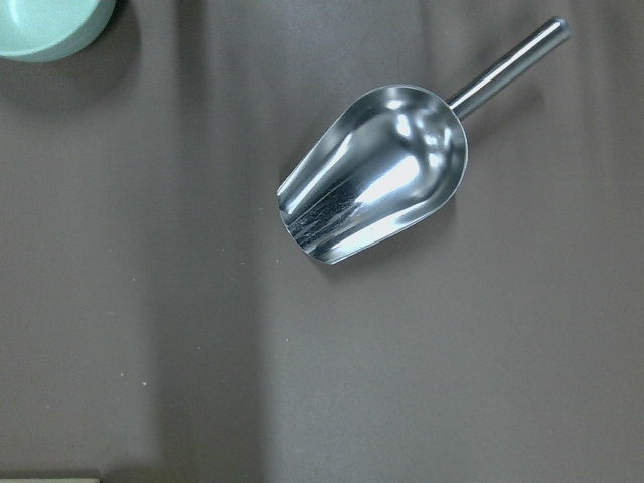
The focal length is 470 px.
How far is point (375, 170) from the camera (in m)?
0.35
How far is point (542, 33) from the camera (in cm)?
31.5
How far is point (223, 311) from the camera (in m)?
0.37
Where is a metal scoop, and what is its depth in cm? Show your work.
Location: (387, 165)
Endpoints: (385, 86), (465, 166)
Apparent span = √((465 - 385)² + (166 - 86)²) = 113 px
True span ≈ 8.0 cm
Distance from the camera = focal length · true span / apparent span = 470 · 8.0 / 113 = 33.3 cm
